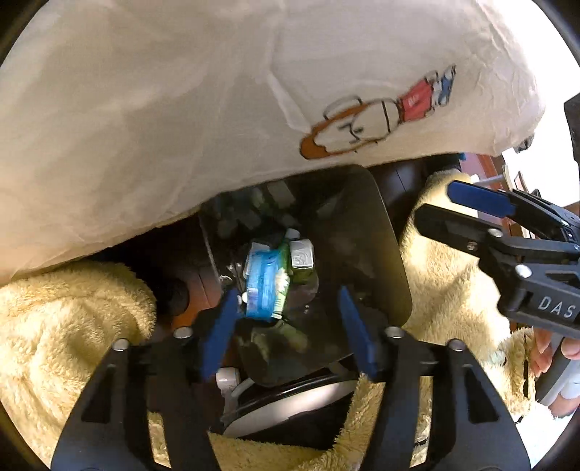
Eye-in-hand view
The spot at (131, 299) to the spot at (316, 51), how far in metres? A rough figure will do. 0.30 metres
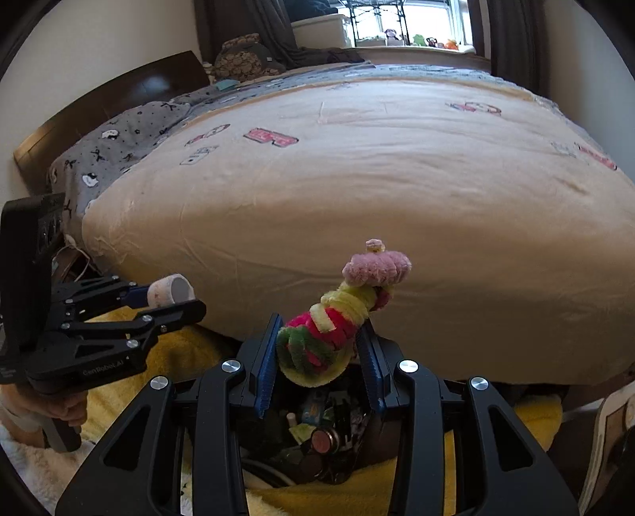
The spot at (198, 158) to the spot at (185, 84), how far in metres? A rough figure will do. 1.55 metres
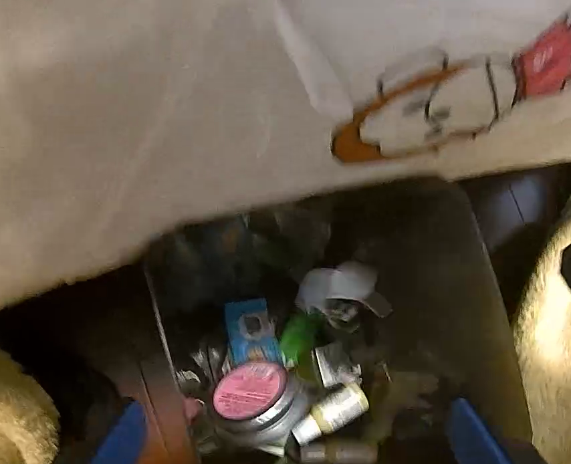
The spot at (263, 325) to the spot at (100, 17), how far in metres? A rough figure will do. 0.16 metres
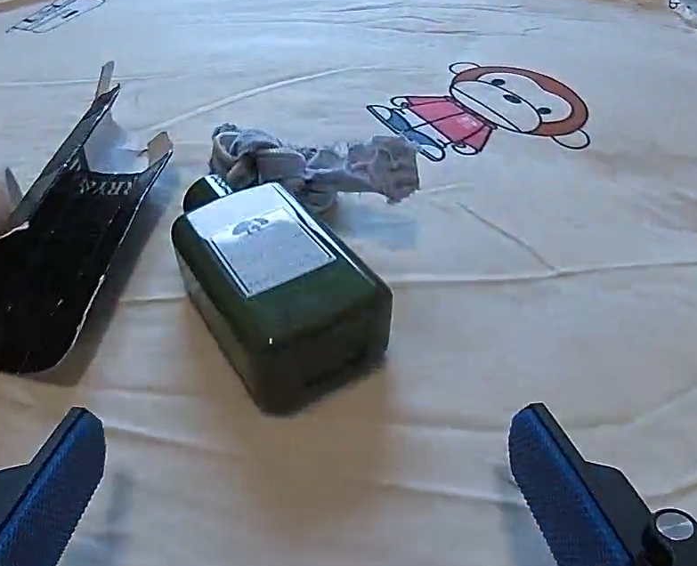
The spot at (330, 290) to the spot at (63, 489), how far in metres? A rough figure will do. 0.08 metres
